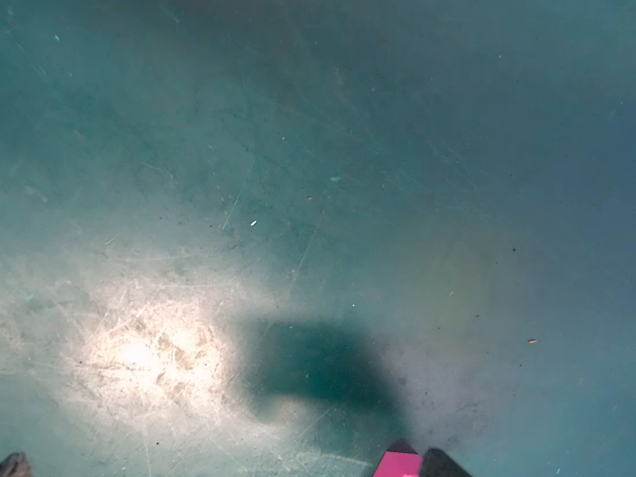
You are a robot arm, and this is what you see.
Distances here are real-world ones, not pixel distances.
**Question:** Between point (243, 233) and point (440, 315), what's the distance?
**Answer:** 0.140 m

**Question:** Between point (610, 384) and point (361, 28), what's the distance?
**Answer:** 0.352 m

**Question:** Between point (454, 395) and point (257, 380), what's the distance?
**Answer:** 0.149 m

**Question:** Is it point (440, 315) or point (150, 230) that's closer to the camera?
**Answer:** point (150, 230)

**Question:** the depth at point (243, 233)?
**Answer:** 0.180 m

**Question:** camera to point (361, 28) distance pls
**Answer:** 0.172 m

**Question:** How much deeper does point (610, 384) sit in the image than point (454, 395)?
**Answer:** 0.084 m

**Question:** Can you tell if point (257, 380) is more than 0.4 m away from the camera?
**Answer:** no

